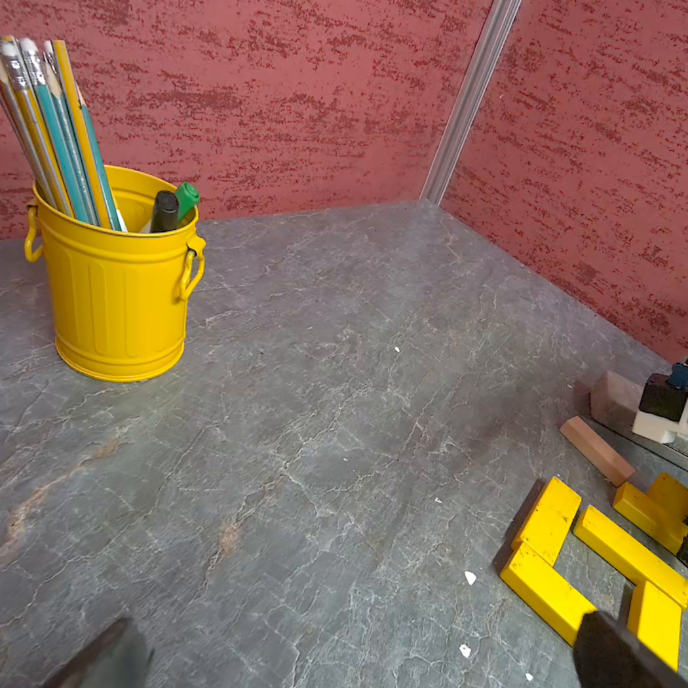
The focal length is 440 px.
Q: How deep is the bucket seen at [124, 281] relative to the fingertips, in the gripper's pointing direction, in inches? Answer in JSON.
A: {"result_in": 9}
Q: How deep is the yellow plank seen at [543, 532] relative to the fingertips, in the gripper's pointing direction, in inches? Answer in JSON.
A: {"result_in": 8}
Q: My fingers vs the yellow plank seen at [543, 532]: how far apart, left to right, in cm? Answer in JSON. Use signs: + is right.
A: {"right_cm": 14}
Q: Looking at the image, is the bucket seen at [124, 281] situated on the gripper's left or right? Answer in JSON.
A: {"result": "left"}
